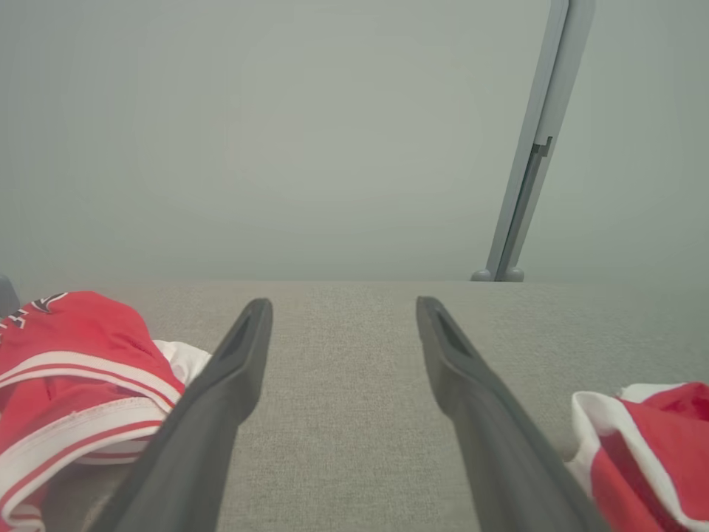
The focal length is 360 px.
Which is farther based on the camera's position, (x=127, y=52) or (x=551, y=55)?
(x=551, y=55)

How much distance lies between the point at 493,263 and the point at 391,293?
43.4 cm

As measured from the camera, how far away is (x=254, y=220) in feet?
2.185

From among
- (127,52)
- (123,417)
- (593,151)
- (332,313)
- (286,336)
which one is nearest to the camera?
(123,417)

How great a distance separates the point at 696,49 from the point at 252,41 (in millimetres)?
723

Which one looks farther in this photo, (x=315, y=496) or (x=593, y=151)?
(x=593, y=151)

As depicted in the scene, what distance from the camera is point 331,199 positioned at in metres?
0.663

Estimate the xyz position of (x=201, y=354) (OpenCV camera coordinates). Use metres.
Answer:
(-0.120, 0.070, 0.283)

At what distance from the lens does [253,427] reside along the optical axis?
0.237 meters

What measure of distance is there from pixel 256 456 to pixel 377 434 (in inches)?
3.07

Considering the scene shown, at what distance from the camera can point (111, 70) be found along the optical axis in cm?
53.5

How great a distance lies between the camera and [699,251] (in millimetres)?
777

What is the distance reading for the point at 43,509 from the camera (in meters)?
0.183

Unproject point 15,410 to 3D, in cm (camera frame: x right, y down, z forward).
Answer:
(-17.3, 7.3, 17.4)

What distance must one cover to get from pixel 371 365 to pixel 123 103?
22.11 inches

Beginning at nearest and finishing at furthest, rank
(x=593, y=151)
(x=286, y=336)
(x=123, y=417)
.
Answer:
(x=123, y=417) → (x=286, y=336) → (x=593, y=151)

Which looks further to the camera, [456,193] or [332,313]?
[456,193]

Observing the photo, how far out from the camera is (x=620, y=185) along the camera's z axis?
70.0 cm

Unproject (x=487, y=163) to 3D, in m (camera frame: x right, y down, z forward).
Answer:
(0.238, -0.183, 0.660)

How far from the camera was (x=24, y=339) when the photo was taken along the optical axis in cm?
21.4

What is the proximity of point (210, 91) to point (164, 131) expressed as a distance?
0.100 meters

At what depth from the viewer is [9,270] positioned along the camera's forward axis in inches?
25.97

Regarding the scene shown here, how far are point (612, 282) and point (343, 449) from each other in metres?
0.825
